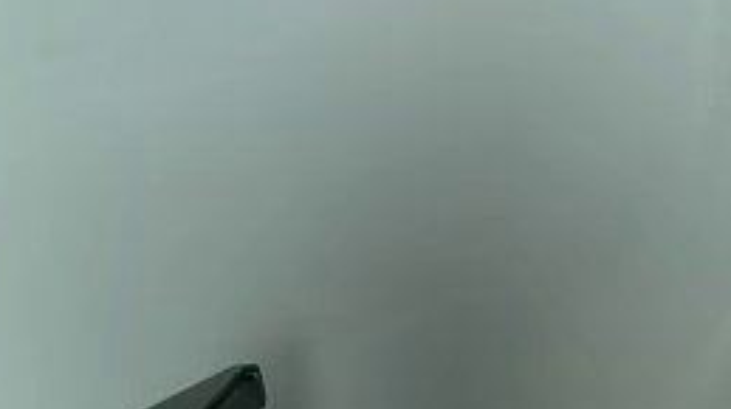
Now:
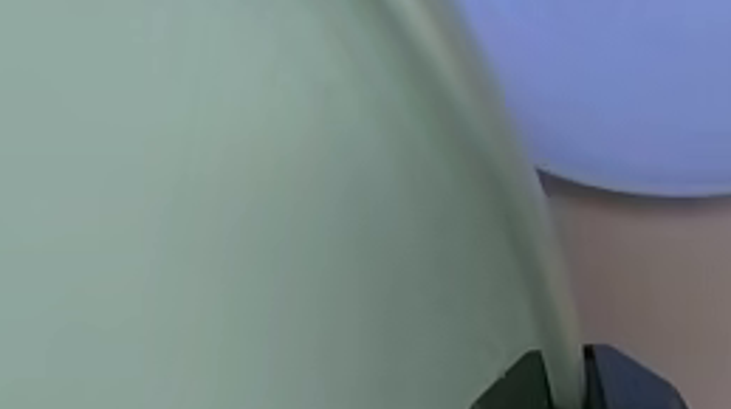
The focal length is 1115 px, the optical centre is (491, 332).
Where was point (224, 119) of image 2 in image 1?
out of view
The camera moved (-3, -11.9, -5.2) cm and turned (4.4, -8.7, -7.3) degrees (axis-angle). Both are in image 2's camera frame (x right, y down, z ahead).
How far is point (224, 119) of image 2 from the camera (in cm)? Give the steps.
Same point in image 1: out of view, so can't triangulate
Depth by eye ≈ 14.2 cm
